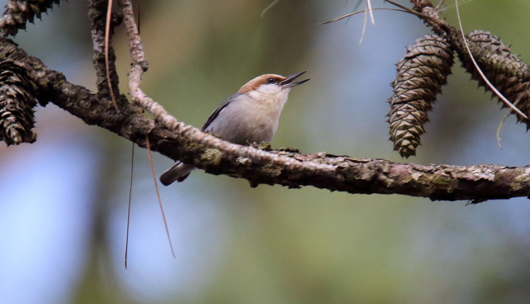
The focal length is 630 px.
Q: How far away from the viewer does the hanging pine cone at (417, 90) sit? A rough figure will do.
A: 35 cm
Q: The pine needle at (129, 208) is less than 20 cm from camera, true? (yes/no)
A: no
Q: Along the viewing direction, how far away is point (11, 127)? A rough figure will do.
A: 31 cm
